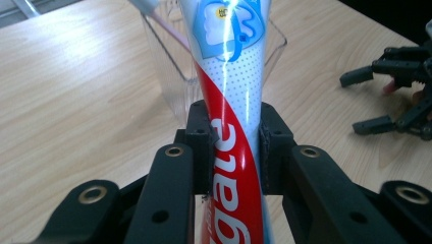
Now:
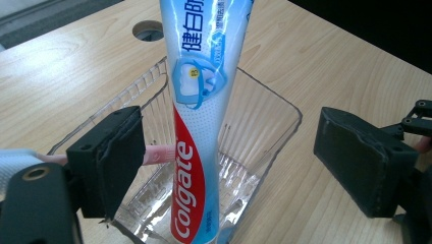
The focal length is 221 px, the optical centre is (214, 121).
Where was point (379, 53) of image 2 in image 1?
[373, 24]
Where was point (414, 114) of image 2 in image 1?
[384, 58]
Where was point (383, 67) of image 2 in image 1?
[374, 35]
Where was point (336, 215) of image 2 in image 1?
[313, 126]
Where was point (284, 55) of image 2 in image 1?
[290, 20]
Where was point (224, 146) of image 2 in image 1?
hidden
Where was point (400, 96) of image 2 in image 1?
hidden
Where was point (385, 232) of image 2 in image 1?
[348, 140]
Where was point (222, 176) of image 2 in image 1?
hidden
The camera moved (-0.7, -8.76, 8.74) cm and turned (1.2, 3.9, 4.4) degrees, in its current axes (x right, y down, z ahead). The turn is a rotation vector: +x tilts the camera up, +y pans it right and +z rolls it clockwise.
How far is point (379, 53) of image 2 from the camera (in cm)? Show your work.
In image 1: (373, 24)
Lens distortion: small
Without the rotation = (373, 24) rotated by (-1.2, -3.9, -4.4) degrees = (343, 23)
Disparity in x = 343 - 379 = -36 px
Pixels from centre = 343 - 214 = 129 px
Depth = (focal length * move right - pixels from centre * move ahead) / disparity = (221 * (-0.7) - 129 * 8.74) / (-36) = (-154.7 - 1127.46) / (-36) = -1282.16 / (-36) = 35.6 cm
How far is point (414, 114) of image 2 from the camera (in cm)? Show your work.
In image 1: (384, 58)
Lens distortion: small
Without the rotation = (384, 58) rotated by (-1.2, -3.9, -4.4) degrees = (356, 54)
Disparity in y = 54 - 114 = -60 px
Pixels from centre = 54 - 121 = -67 px
Depth = (focal length * move down - pixels from centre * move ahead) / disparity = (221 * (-8.76) - (-67) * 8.74) / (-60) = (-1935.96 - (-585.58)) / (-60) = -1350.38 / (-60) = 22.5 cm
